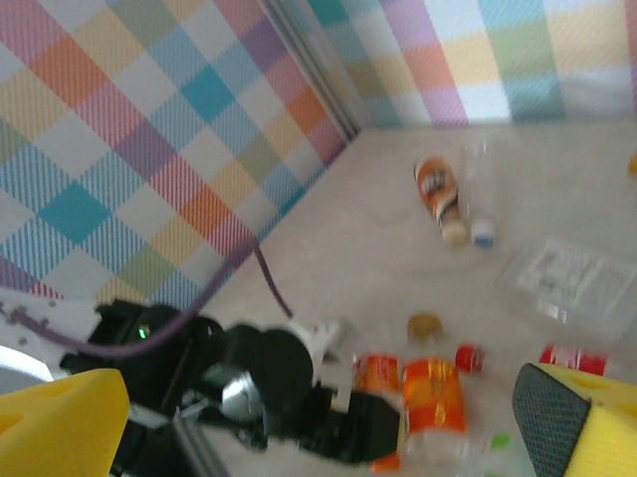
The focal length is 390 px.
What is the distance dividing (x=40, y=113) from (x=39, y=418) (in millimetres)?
764

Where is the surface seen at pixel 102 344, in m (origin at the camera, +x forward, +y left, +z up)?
(0.291, 0.159, -0.079)

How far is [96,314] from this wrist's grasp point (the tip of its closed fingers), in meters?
0.28

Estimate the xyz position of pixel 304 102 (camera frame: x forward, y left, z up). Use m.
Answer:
(0.939, 0.023, 0.330)

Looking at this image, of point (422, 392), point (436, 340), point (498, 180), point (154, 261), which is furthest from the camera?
point (154, 261)

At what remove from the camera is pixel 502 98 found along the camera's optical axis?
2.170 feet

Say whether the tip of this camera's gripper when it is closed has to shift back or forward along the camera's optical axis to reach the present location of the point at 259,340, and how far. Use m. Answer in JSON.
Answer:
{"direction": "forward", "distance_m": 0.186}

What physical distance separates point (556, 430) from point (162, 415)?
28.3 cm

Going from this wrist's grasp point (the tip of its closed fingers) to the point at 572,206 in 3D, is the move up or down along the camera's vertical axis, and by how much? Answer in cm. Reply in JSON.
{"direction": "up", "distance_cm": 7.8}

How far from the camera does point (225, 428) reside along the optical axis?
324mm

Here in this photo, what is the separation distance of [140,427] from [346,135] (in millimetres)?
793

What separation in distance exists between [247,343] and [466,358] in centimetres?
23.8

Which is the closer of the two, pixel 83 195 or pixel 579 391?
pixel 579 391

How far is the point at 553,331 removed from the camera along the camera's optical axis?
404 millimetres

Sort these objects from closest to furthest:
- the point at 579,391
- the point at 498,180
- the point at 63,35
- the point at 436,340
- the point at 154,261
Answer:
the point at 579,391 < the point at 436,340 < the point at 498,180 < the point at 63,35 < the point at 154,261

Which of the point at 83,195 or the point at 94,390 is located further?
the point at 83,195

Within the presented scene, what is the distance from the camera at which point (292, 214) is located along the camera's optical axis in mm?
887

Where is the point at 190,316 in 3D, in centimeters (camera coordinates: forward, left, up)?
(32.8, 10.4, -6.5)

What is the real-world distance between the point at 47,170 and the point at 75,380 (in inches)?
29.20

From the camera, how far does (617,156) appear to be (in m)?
0.51

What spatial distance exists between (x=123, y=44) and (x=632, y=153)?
2.696ft

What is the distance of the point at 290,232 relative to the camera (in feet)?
2.75

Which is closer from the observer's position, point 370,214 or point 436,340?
point 436,340

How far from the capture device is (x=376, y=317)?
548 mm

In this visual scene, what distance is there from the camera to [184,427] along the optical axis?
0.58 meters

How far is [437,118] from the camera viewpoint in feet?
2.62

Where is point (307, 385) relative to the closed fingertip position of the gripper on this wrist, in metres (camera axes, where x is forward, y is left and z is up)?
(0.192, 0.006, -0.071)
